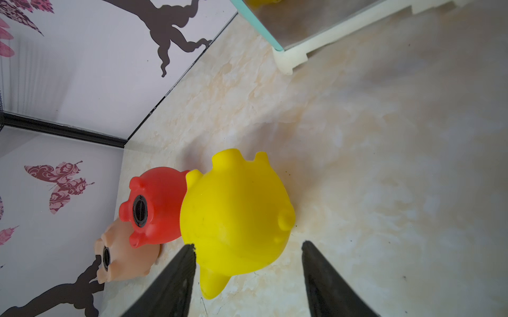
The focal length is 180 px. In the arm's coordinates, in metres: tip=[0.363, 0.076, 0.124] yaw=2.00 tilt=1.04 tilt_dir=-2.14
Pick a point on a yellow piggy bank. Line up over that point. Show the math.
Yellow piggy bank: pixel (237, 214)
Spot straight below the gripper: (328, 239)
Offset right in the image: about -0.029 m
Offset up in the image: about 0.020 m
Image right, in the arm's axes = (cos(yaw), sin(yaw)) = (cos(2.00), sin(2.00)) = (-0.416, 0.909)
Image up, in the arm's axes = (-sin(yaw), cos(yaw)) = (-0.909, -0.416)
Move = offset right * image right + offset up * image up = -0.029 * (-0.416, 0.909) + 0.020 * (-0.909, -0.416) = (-0.006, -0.035) m
Goal = tip + move = (0.363, 0.076) + (-0.006, -0.035) = (0.357, 0.041) m
Length of the move = sqrt((-0.006)^2 + (-0.035)^2) = 0.036 m
Lined up before moving (within 0.02 m)? 0.036 >= 0.02, so no
